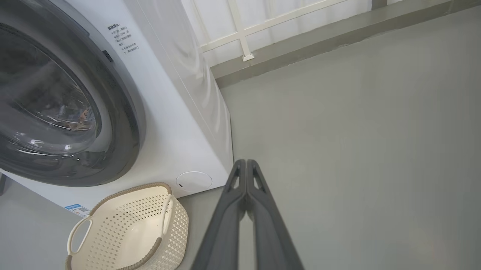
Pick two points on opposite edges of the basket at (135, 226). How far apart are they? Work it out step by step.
Real size: about 31.0 cm
Edges: (74, 226), (188, 226)
Apparent size = 188 - 74 = 114 px
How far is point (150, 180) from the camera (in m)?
0.512
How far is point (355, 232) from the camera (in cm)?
36.3
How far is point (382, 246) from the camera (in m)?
0.330
